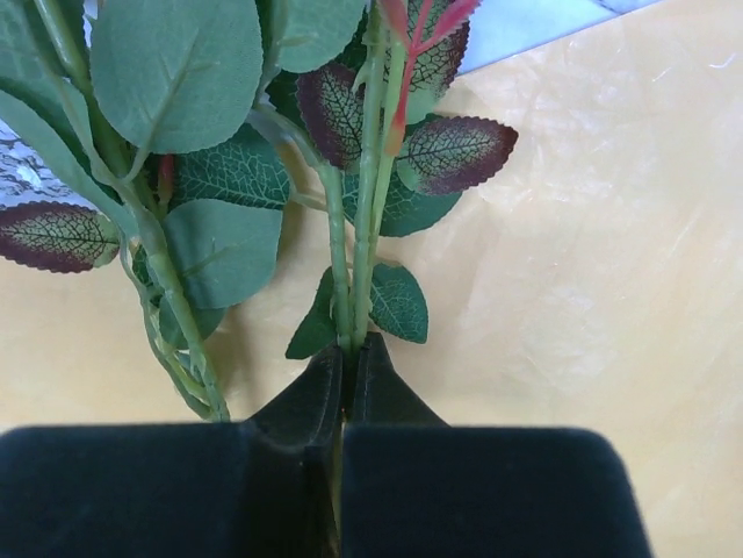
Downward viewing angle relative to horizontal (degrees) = 69°
